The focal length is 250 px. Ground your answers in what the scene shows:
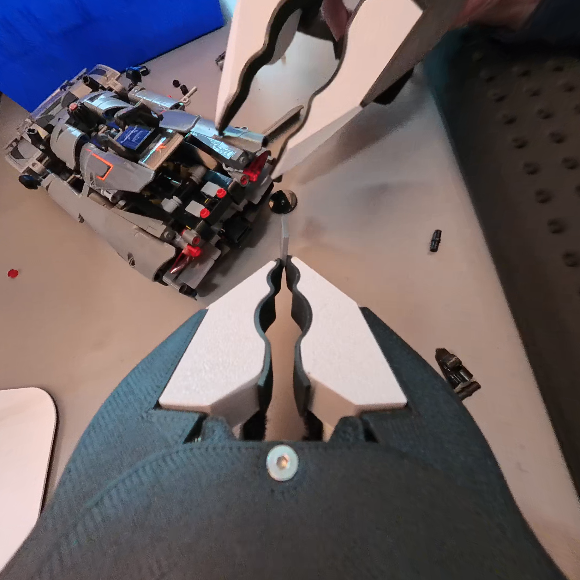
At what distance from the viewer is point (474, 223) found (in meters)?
0.187

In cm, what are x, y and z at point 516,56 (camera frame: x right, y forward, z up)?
(17.3, 19.8, 17.9)

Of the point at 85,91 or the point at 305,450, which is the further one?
the point at 85,91

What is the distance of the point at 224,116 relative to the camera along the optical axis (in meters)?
0.148

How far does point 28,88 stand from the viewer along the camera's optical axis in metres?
0.284

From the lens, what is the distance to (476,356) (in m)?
0.162

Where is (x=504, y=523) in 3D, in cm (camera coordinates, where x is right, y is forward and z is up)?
(3.8, 4.6, -4.1)

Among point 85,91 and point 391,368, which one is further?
point 85,91

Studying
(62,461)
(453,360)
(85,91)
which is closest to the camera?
(453,360)

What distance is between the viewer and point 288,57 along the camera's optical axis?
26.7 cm

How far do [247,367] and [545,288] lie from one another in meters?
0.181

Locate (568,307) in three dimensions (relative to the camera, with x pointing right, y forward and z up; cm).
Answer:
(15.5, 14.6, -1.0)

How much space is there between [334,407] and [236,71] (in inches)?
6.57

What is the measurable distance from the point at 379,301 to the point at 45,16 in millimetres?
412

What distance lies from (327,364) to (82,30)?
41.3cm

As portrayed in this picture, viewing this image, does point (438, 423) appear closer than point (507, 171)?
Yes

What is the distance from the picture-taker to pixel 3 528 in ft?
0.561

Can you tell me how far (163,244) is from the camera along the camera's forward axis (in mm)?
141

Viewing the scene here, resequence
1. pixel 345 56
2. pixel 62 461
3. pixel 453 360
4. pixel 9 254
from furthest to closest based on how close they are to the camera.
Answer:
pixel 9 254
pixel 62 461
pixel 453 360
pixel 345 56

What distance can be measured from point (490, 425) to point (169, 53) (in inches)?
18.70

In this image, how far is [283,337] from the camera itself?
184mm

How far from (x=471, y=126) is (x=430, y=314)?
0.145 meters

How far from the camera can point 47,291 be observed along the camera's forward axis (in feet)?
0.747
